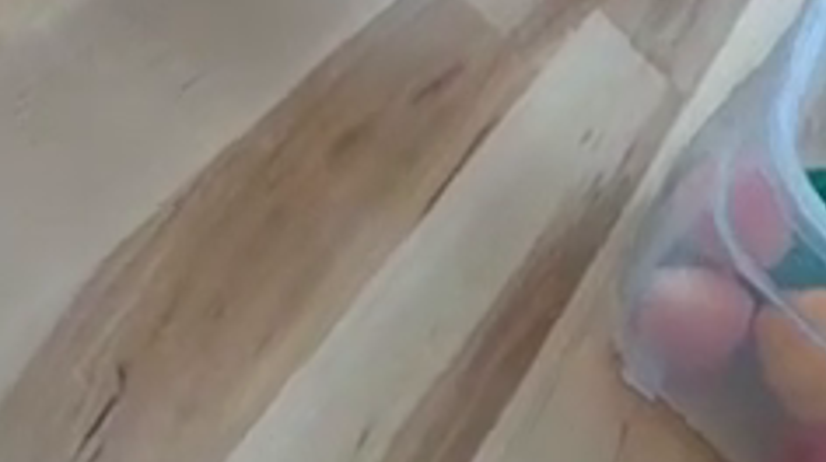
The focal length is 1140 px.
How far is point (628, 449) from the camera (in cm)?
29.6
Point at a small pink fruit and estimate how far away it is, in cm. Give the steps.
Position in the image: (694, 306)
Opposite edges: (650, 280), (733, 354)
Size in the image = sqrt((733 - 650)^2 + (354 - 280)^2) = 111 px
Physical size: about 2.8 cm
Depth = focal length * physical size / size in the image = 1140 * 2.8 / 111 = 28.8 cm
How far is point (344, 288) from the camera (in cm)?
26.2
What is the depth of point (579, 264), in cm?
31.5
